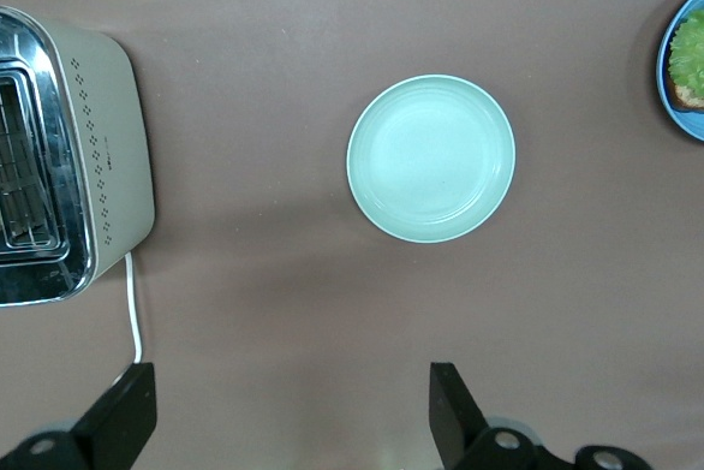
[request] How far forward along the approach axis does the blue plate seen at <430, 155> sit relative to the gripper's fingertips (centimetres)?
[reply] Approximately 40.7 centimetres.
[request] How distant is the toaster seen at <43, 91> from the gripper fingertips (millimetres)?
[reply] Something like 327 millimetres.
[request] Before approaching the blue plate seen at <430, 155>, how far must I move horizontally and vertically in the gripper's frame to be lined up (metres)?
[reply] It's 0.139 metres right and 0.076 metres up.
